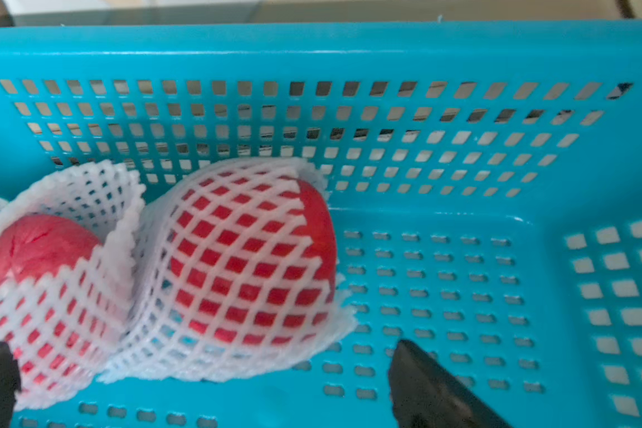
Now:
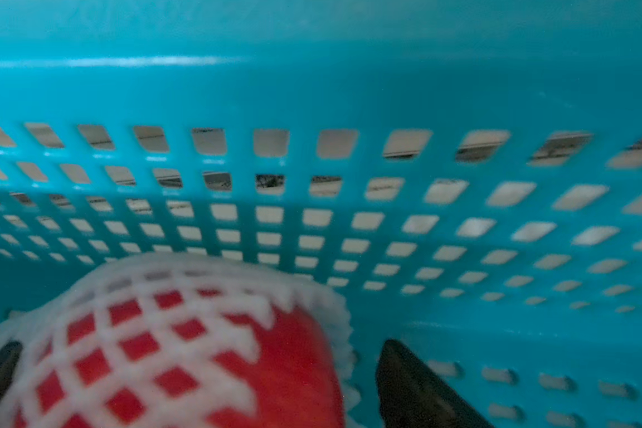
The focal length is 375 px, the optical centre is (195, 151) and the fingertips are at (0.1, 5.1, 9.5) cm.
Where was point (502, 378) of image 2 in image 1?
[412, 239]
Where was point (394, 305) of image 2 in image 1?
[352, 199]
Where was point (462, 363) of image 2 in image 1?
[391, 232]
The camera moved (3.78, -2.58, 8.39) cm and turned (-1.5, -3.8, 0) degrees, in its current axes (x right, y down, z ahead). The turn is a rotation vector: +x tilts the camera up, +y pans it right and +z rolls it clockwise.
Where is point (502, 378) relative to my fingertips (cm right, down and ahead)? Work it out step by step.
In image 1: (412, 239)
Lens distortion: small
Corrected for the turn = (412, 239) rotated by (1.5, 3.8, 0) degrees = (445, 232)
Disparity in y = 232 - 378 = -146 px
Pixels from centre = 232 - 151 = 81 px
Depth = (focal length * move down - pixels from centre * move ahead) / disparity = (375 * (-2.58) - 81 * 8.39) / (-146) = (-967.5 - 679.59) / (-146) = -1647.09 / (-146) = 11.3 cm
Right of the camera: about 9.3 cm
Down from the camera: about 6.4 cm
Offset = (right, down, depth) - fingertips = (9.3, 6.4, 11.3) - (0.1, 5.1, 9.5) = (9.2, 1.3, 1.8) cm
Would closing now pinch that exact spot? no
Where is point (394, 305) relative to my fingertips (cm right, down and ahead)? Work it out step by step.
In image 1: (352, 199)
Lens distortion: small
Corrected for the turn = (352, 199) rotated by (1.5, 3.8, 0) degrees = (382, 190)
Disparity in y = 190 - 305 = -115 px
Pixels from centre = 190 - 151 = 39 px
Depth = (focal length * move down - pixels from centre * move ahead) / disparity = (375 * (-2.58) - 39 * 8.39) / (-115) = (-967.5 - 327.21) / (-115) = -1294.71 / (-115) = 11.3 cm
Right of the camera: about 6.0 cm
Down from the camera: about 4.3 cm
Offset = (right, down, depth) - fingertips = (6.0, 4.3, 11.3) - (0.1, 5.1, 9.5) = (5.9, -0.8, 1.8) cm
Would closing now pinch that exact spot? no
